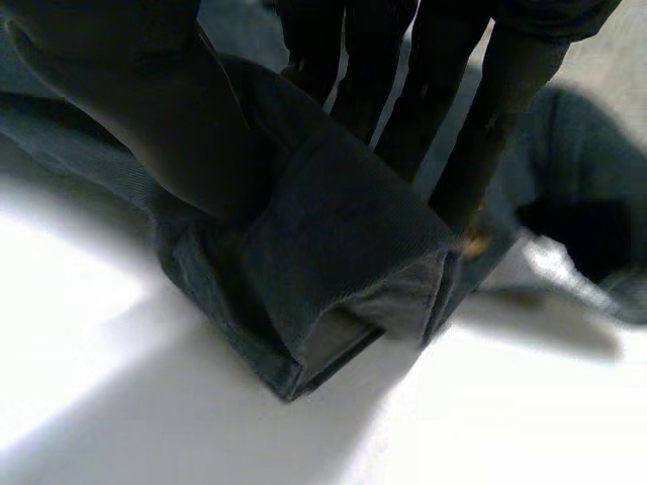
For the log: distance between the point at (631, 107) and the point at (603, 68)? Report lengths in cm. Straight line: 6.2 centimeters.
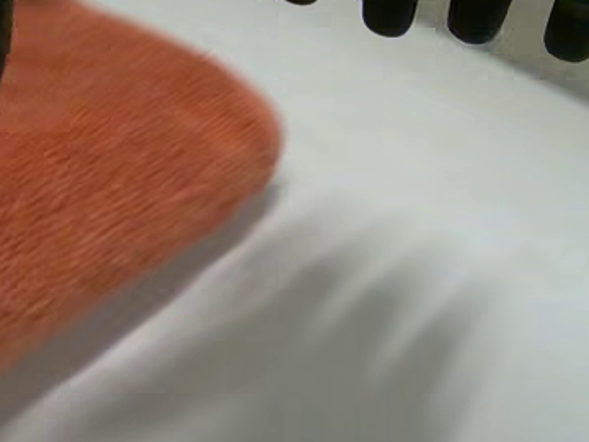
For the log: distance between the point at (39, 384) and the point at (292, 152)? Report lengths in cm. Straight line: 18.7 centimeters.
